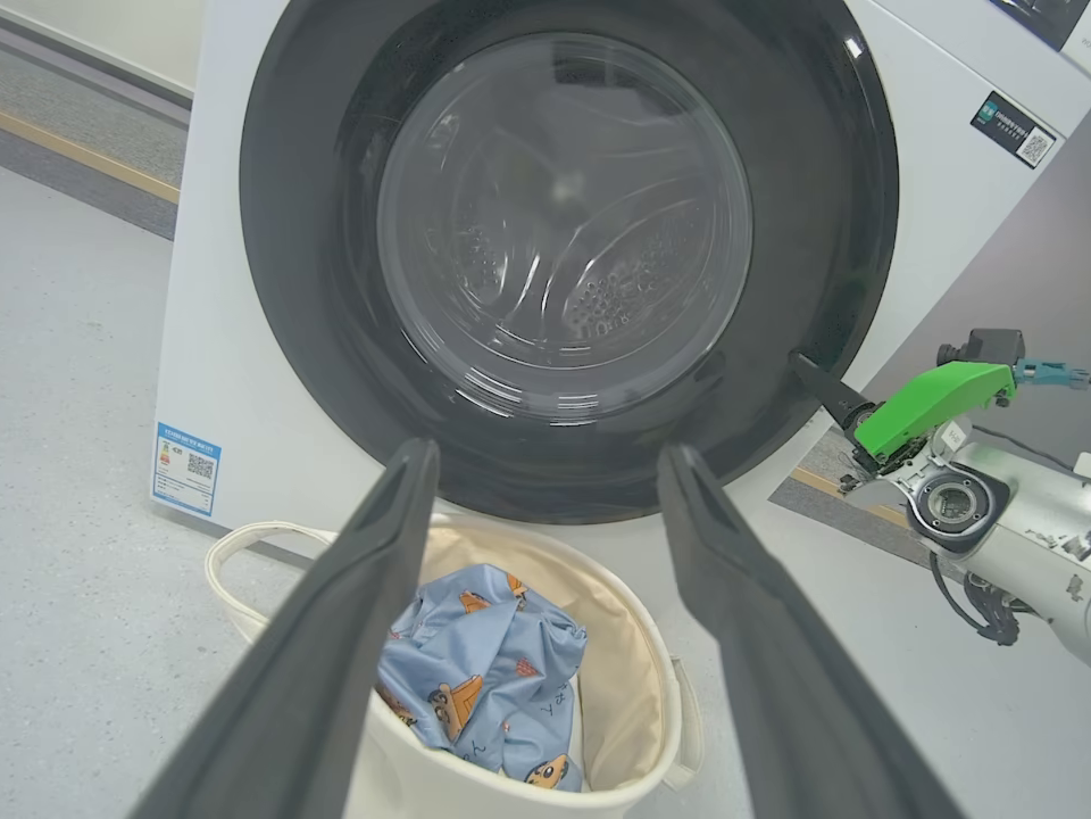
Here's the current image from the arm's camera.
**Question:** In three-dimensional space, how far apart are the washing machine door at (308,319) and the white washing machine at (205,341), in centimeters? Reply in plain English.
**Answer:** The estimated distance from the white washing machine at (205,341) to the washing machine door at (308,319) is 13.5 centimeters.

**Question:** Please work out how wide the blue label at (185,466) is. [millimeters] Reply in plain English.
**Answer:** From the image, the width of the blue label at (185,466) is estimated at 73 millimeters.

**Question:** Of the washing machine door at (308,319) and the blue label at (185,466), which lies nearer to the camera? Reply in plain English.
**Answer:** Weighing the washing machine door at (308,319) against the blue label at (185,466) for camera distance, the nearer is the washing machine door.

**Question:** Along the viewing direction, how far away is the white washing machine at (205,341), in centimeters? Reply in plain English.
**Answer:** Looking through the camera, the white washing machine at (205,341) is about 50.8 centimeters away.

